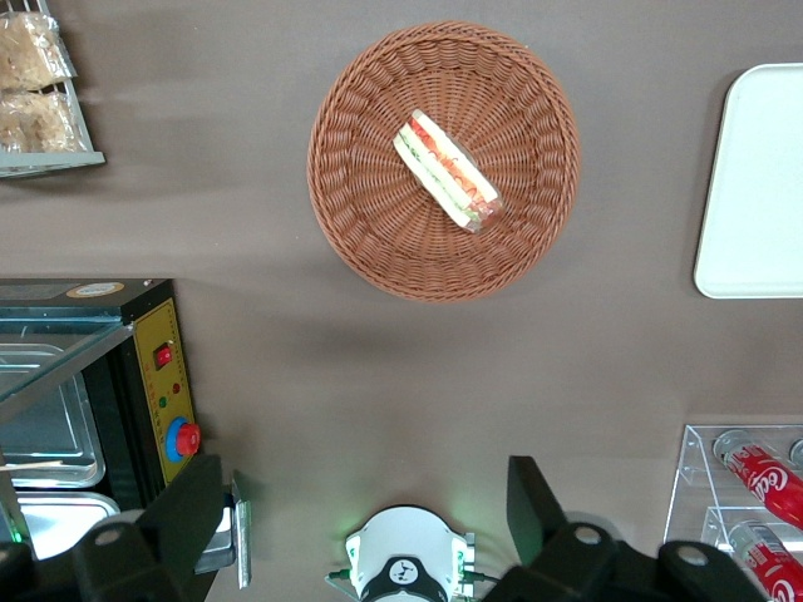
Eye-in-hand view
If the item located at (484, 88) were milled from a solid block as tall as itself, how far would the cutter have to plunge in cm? 4.7 centimeters
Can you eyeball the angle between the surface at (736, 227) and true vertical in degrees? 90 deg
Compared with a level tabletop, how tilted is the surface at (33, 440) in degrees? 3 deg
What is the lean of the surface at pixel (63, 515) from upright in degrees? 88 deg
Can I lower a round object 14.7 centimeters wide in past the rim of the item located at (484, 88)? yes
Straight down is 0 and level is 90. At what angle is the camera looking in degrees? 19 deg
